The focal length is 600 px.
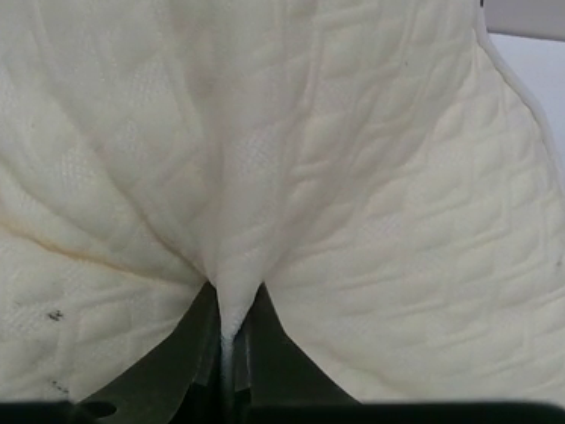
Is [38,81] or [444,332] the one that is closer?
[38,81]

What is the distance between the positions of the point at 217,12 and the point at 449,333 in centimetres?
13.4

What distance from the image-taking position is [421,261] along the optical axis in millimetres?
201

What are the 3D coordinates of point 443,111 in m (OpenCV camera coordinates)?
(0.054, -0.034, 0.206)

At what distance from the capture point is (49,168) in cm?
13.4

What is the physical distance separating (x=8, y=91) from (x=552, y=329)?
199 mm

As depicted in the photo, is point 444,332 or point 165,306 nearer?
point 165,306

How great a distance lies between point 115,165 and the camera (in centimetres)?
13.6

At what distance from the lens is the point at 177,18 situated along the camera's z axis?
13.4 centimetres

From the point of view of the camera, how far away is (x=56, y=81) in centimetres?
13.3

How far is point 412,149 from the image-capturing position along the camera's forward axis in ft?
0.659

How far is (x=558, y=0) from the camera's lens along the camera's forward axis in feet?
1.499

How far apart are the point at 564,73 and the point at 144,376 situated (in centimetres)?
49.3

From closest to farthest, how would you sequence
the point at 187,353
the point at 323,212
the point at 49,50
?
1. the point at 187,353
2. the point at 49,50
3. the point at 323,212

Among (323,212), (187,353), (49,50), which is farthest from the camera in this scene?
(323,212)

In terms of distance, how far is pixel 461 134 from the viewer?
210 mm

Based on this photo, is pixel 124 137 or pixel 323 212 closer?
pixel 124 137

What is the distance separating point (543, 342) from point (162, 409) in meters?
0.188

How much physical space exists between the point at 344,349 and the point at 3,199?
0.364 ft

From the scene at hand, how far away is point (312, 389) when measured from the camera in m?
0.081

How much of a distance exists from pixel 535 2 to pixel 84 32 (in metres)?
0.425

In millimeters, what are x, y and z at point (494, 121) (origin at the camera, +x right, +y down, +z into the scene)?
(75, -32, 216)

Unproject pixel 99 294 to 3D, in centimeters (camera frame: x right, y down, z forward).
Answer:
(-4.3, 1.9, 13.8)
